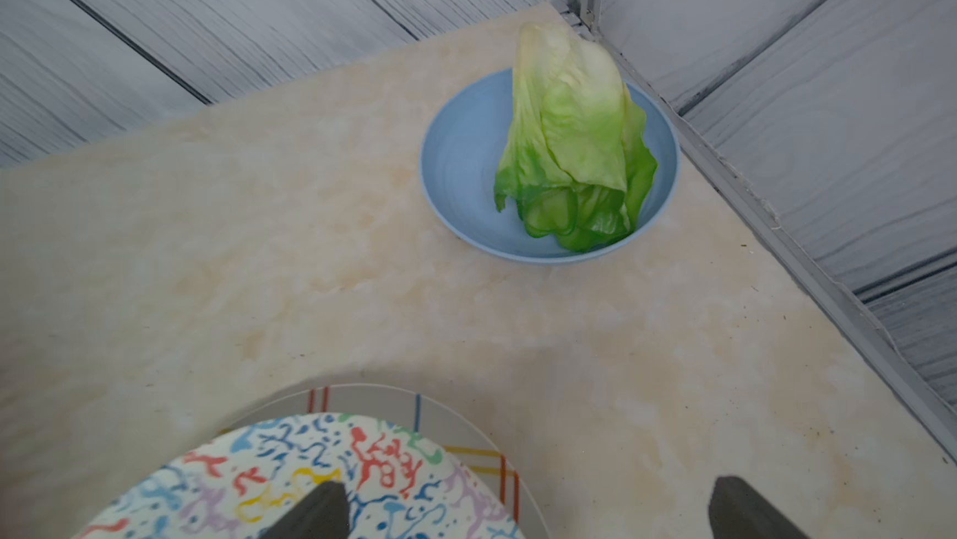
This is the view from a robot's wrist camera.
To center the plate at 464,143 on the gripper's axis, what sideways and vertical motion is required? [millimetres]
left: 50 mm and up: 43 mm

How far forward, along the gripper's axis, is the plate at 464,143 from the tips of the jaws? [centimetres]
24.3 cm

